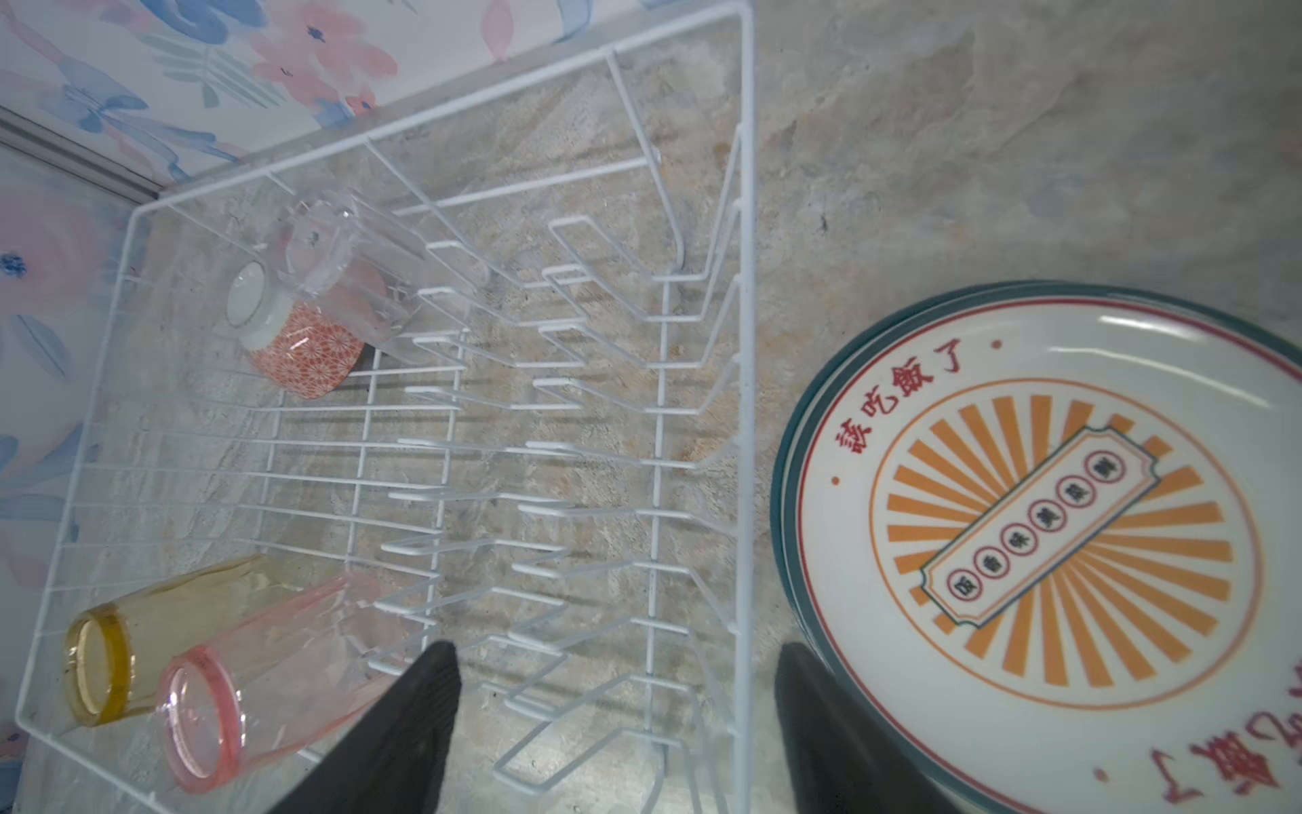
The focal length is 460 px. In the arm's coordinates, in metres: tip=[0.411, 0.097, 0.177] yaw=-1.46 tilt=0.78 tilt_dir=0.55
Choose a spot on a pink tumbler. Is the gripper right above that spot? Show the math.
Pink tumbler: pixel (278, 680)
Where the gripper would land: (732, 575)
Offset right in the image: about -0.220 m
Offset up in the image: about -0.047 m
Image right, in the arm's axes = (cos(yaw), sin(yaw)) = (cos(-1.46), sin(-1.46)) = (0.111, -0.994)
Image up, in the arm's axes = (-sin(yaw), cos(yaw)) = (0.994, 0.111)
Move = offset right * image right + offset up * image up = -0.220 * (0.111, -0.994) + (-0.047) * (0.994, 0.111) = (-0.071, 0.213) m
New position = tip + move = (0.411, 0.097) + (-0.071, 0.213) = (0.340, 0.310) m
Distance to move = sqrt((-0.071)^2 + 0.213^2) = 0.225 m
Lined up (within 0.02 m)? 0.225 >= 0.02, so no
